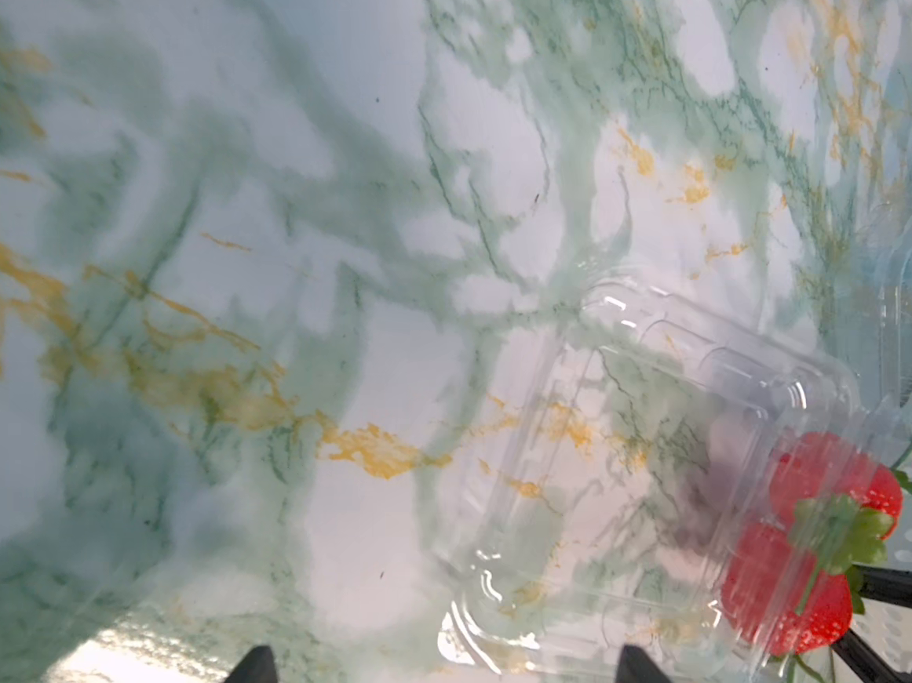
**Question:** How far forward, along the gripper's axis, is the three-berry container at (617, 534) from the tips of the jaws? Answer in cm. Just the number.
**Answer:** 9.1

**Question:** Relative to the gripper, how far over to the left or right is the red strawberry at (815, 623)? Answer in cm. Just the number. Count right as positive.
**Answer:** 15.8

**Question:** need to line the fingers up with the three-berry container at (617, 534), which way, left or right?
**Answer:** right

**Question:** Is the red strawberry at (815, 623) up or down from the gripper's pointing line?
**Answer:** down

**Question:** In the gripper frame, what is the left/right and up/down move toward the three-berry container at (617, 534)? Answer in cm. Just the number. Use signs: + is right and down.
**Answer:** (6.9, 5.1)

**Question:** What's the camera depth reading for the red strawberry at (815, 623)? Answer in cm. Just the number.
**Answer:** 22.0

